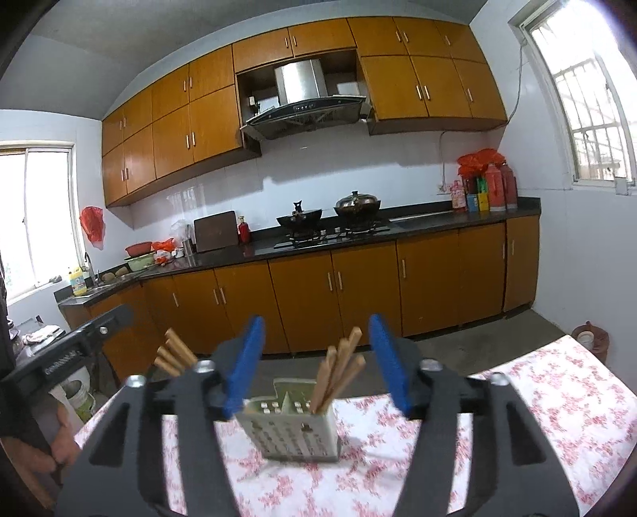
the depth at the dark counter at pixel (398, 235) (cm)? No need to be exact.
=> around 131 centimeters
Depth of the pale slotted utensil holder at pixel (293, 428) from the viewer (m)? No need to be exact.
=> around 0.26 meters
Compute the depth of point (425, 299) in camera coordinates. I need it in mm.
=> around 1388 millimeters
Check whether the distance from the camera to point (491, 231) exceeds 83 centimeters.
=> yes
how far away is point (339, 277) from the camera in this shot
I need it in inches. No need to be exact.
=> around 55 inches
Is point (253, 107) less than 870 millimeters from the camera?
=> no
